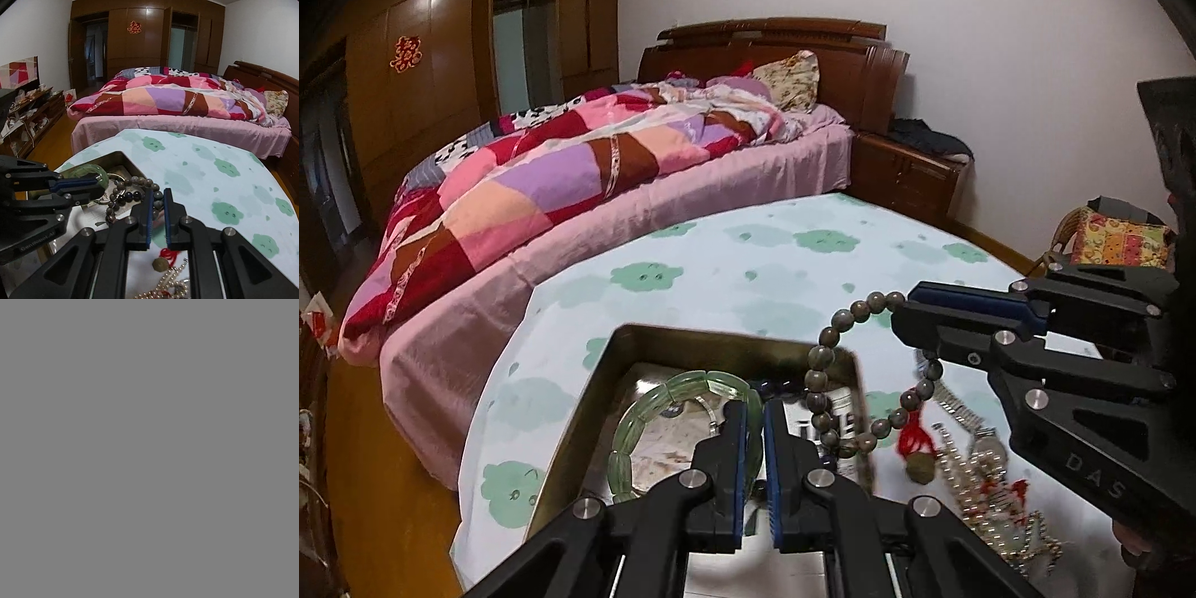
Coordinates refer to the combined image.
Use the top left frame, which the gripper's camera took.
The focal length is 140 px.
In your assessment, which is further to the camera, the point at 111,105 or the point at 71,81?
the point at 71,81

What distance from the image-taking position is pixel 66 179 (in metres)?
0.127

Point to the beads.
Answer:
(139,180)

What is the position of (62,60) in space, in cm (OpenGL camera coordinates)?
(-183.1, 187.0, -208.5)

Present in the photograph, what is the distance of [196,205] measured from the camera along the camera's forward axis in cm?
22.3

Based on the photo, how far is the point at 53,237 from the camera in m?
0.069

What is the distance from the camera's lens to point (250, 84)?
1.508m

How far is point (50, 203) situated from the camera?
89 mm

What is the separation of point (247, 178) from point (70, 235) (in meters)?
0.366

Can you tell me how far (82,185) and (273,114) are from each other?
1.656 meters

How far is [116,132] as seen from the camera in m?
0.821

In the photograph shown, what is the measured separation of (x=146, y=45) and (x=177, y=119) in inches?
103.08

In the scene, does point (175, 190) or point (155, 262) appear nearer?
point (155, 262)

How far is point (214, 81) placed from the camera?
3.893ft

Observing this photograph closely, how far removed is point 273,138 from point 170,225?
1.339 meters

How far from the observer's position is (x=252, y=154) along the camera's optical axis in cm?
32.5

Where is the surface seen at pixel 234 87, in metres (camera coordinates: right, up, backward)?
(0.963, 0.734, -1.299)

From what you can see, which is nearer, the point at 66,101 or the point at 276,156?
the point at 276,156
